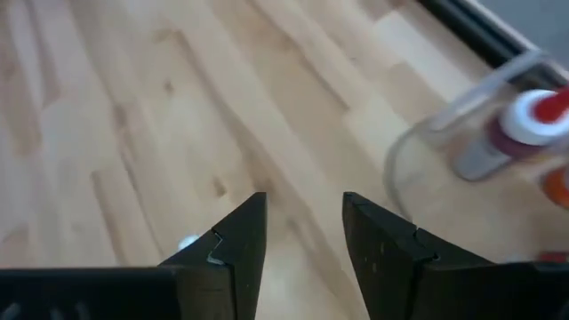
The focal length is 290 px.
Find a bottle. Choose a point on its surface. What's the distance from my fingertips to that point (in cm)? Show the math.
Where the fingertips would meet: pixel (310, 208), depth ≈ 10.9 cm
Bottle: pixel (530, 124), depth ≈ 15.1 cm
Forward = object depth - fingertip depth = 15.1 - 10.9 = 4.2 cm
Right of the fingertips ≈ 12.1 cm
Down from the fingertips ≈ -3.7 cm
Distance = √(forward² + right² + down²) = √(4.2² + 12.1² + (-3.7)²) = 13.3 cm
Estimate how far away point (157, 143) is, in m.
0.320
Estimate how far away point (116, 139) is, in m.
0.335
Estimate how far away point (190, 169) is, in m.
0.302
